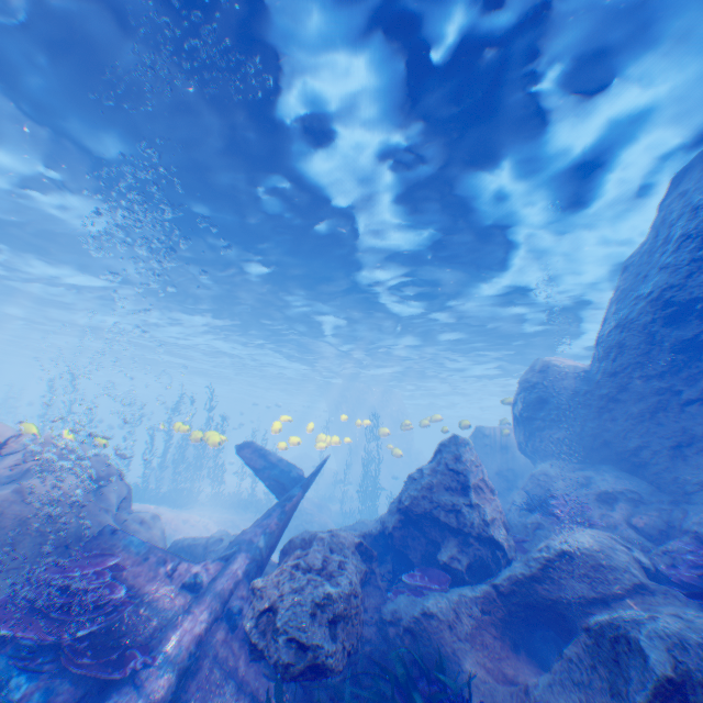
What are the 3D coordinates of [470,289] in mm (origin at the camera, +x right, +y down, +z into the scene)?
(5912, -3079, 17438)

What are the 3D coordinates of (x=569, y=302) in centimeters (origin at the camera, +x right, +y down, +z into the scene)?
(1101, -247, 1775)

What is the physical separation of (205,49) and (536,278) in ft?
47.6

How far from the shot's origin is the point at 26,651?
508 cm

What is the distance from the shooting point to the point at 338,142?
988cm

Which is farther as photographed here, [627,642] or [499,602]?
[499,602]

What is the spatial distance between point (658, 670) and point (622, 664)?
0.45 m

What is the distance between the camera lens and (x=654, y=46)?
700 cm

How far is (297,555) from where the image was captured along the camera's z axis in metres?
7.09

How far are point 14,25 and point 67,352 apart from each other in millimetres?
44467

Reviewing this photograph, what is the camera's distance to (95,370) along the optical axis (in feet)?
179

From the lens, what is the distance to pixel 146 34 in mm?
7691

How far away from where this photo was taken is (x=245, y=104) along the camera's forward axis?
9070 mm

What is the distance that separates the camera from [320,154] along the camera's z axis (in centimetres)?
1035

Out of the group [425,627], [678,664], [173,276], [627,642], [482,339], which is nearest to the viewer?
[678,664]

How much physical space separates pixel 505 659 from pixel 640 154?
12292mm

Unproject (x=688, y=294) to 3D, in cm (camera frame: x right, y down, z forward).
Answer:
(805, -135, 841)

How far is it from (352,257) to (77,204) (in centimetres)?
1111

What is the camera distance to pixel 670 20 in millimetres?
6578

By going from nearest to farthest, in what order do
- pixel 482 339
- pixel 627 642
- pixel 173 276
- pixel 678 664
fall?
pixel 678 664 → pixel 627 642 → pixel 173 276 → pixel 482 339

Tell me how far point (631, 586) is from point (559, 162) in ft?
33.3

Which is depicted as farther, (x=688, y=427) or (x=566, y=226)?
(x=566, y=226)

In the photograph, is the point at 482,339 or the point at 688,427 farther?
the point at 482,339
